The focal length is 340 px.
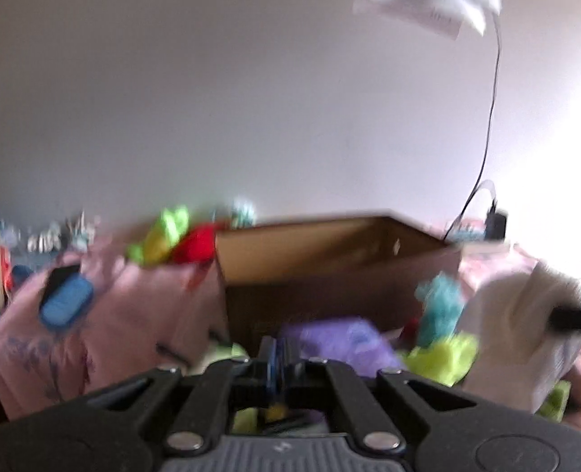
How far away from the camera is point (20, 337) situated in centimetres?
41.2

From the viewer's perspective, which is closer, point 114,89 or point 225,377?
point 225,377

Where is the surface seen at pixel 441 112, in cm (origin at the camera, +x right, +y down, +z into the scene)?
(39.4, -32.9, 77.2)

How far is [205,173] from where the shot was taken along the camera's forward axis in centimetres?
79.0

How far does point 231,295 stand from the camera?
0.328m

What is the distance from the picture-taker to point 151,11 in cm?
64.6

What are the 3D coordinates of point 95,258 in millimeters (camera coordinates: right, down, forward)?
(-463, 46, 697)

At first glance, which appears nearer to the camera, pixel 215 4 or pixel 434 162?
pixel 215 4

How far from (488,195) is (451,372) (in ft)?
2.516

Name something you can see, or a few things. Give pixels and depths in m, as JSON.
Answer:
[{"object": "cardboard box", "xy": [337, 256], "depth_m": 0.581}, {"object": "pink cover", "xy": [104, 323], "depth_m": 0.448}]

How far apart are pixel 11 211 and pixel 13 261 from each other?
0.290m

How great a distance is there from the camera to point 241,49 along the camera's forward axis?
70.2 cm

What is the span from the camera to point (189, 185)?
796 millimetres

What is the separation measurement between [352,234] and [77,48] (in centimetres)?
84.4

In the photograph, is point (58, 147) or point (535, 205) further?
point (535, 205)

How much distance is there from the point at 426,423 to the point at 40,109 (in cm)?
104.3

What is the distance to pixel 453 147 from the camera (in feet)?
2.632

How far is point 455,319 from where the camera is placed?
334 mm
